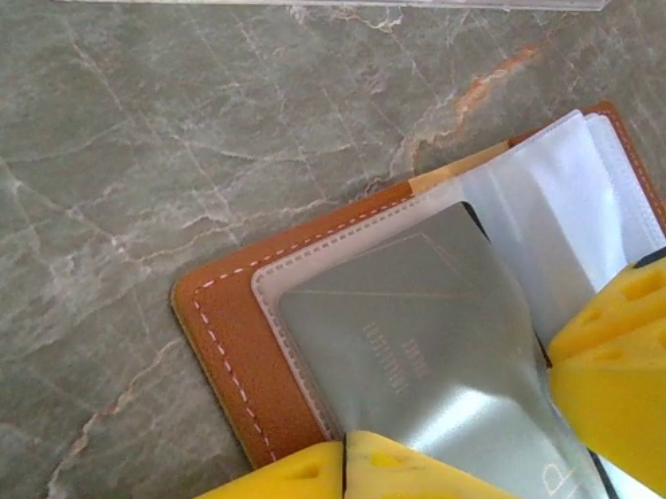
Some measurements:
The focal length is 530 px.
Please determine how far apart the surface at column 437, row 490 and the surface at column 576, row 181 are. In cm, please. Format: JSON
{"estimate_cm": 11.1}
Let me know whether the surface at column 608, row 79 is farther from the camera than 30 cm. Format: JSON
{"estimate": false}
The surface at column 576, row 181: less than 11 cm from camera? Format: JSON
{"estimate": false}
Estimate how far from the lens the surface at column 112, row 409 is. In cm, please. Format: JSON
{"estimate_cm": 8.2}
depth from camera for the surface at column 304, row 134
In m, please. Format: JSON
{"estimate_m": 0.116}
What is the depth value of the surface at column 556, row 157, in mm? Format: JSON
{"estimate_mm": 150}
